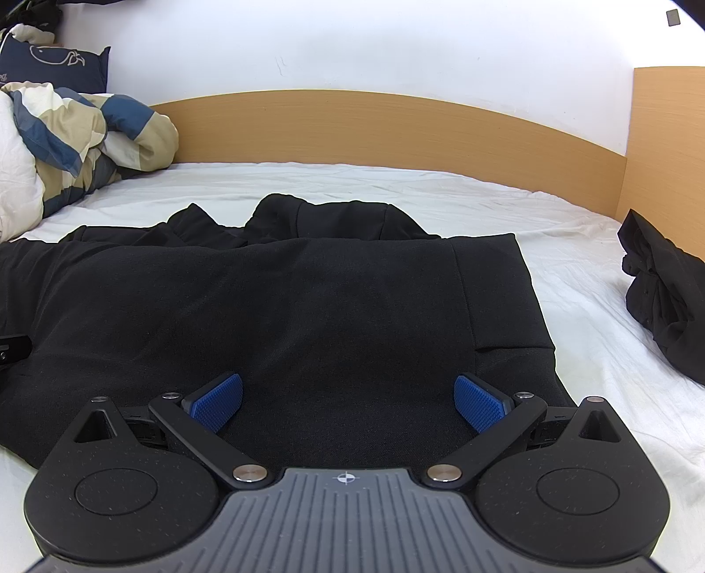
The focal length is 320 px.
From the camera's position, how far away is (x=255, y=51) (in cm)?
76.5

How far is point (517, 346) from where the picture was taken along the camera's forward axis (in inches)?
6.45

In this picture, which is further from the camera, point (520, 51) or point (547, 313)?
point (520, 51)

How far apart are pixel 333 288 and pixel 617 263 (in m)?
0.53

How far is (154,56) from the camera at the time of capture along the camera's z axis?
773 millimetres

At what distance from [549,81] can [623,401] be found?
914 millimetres

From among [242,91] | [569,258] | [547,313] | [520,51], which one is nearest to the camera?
[547,313]

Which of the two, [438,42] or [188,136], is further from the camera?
[188,136]

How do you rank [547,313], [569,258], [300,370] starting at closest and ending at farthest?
[300,370] < [547,313] < [569,258]

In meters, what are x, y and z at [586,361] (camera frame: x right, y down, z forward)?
(0.211, 0.054, 0.239)

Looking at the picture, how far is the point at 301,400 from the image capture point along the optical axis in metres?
0.15

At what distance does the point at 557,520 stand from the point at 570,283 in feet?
1.33

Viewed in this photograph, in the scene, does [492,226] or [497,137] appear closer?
[492,226]

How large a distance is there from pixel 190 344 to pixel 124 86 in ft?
4.18

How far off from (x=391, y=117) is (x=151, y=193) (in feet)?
2.06

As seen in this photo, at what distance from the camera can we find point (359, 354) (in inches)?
6.43

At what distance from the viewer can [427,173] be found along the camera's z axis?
0.82 m

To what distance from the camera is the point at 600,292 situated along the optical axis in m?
0.34

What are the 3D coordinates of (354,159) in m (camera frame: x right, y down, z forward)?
(0.021, -0.384, 0.867)

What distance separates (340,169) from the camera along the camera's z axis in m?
0.81

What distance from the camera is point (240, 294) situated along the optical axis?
0.597 feet

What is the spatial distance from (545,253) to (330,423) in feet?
1.40

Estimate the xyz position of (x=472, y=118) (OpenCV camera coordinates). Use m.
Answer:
(0.330, -0.480, 0.755)
